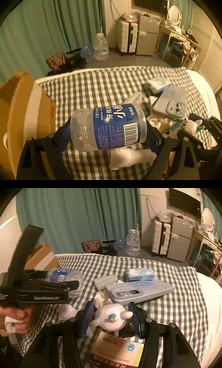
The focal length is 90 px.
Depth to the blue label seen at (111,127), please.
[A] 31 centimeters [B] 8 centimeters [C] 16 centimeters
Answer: B
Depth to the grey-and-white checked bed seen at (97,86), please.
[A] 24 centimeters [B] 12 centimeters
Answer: A
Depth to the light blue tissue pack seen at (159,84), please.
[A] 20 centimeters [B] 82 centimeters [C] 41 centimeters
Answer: A
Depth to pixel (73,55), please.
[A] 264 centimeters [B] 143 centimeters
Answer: B
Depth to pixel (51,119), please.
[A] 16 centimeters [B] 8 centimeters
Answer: A
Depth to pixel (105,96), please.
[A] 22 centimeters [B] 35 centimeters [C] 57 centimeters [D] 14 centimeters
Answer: A
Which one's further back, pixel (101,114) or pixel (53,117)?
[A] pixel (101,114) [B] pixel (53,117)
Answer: B
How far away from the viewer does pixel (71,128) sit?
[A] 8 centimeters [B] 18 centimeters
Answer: A
